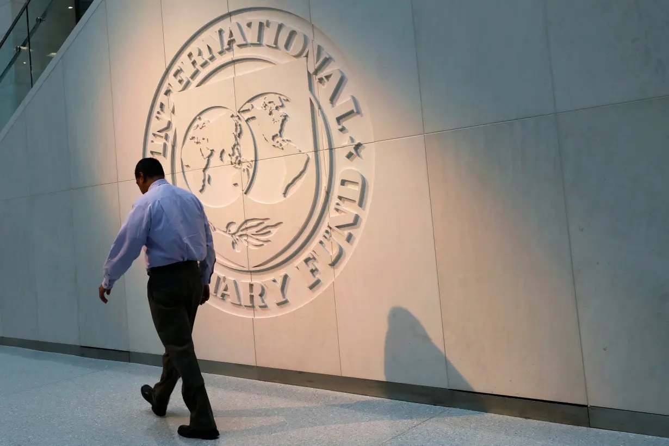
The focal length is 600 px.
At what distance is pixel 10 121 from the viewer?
262 inches

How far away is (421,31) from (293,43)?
3.35ft

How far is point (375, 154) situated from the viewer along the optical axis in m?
3.67

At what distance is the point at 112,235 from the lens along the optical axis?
550cm

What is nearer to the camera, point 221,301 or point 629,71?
point 629,71

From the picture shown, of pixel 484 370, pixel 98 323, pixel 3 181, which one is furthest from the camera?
pixel 3 181

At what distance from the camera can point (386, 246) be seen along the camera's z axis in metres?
3.65

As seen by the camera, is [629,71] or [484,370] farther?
[484,370]

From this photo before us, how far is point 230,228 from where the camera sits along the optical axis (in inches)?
179

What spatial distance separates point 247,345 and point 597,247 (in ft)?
8.59

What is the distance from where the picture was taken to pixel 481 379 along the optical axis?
10.8 feet

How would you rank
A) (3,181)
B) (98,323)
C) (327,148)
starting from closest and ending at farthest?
1. (327,148)
2. (98,323)
3. (3,181)

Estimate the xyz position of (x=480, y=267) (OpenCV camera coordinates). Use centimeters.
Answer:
(79, 24, 326)

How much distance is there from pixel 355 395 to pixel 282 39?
2421 millimetres

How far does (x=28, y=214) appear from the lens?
6430 millimetres

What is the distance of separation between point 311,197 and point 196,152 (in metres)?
1.24

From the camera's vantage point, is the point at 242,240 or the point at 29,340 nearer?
the point at 242,240

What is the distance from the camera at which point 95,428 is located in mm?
3570

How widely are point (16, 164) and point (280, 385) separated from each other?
4270 millimetres

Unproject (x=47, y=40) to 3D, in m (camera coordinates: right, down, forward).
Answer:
(-3.00, -1.91, 6.31)

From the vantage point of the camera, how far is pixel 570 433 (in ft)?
9.43

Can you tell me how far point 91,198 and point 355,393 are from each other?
3317 millimetres

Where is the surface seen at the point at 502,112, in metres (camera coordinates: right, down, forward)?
(0.88, -0.57, 3.15)
